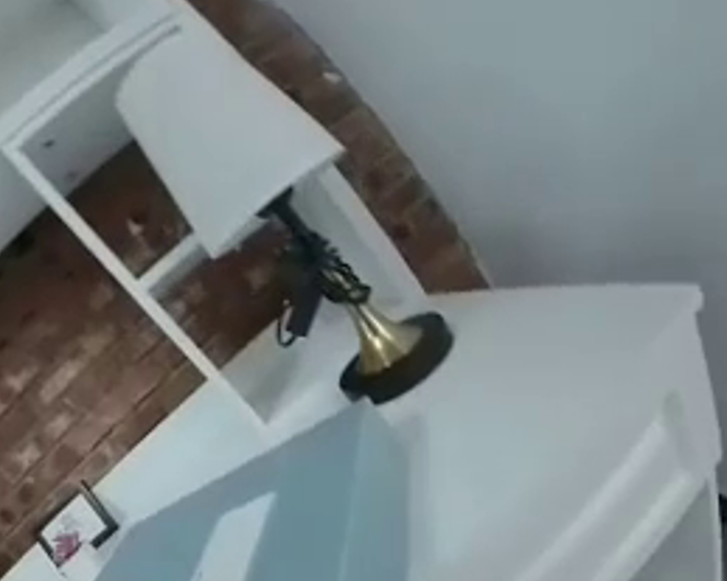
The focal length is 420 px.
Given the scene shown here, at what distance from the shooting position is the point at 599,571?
0.17 m

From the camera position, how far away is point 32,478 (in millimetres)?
612

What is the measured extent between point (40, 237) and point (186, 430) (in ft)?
1.52

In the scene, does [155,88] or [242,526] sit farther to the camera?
[155,88]

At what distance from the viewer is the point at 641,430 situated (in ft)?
0.73

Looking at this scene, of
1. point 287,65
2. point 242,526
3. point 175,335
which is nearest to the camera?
point 242,526

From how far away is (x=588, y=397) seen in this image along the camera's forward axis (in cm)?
26.9

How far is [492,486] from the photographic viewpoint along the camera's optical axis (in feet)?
0.81

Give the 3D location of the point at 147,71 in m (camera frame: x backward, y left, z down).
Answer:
(-0.336, 0.170, -0.198)

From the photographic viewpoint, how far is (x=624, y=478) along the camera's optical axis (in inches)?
7.95

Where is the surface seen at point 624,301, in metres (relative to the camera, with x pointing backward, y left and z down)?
(-0.334, -0.206, -0.001)

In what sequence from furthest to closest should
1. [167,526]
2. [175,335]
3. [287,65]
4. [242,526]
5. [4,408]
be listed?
1. [287,65]
2. [4,408]
3. [175,335]
4. [167,526]
5. [242,526]

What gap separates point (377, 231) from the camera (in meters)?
0.58

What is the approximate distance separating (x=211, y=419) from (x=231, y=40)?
77.1 centimetres

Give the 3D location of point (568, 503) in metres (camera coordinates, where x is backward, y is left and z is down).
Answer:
(-0.207, -0.115, 0.105)

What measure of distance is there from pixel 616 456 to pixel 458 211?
0.81 metres

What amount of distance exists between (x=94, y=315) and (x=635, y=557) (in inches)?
32.71

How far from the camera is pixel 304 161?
0.35 meters

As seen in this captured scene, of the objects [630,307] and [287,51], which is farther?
[287,51]

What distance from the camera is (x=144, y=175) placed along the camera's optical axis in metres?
0.76

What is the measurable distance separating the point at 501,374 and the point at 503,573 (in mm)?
178

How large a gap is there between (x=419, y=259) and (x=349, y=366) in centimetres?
52.4
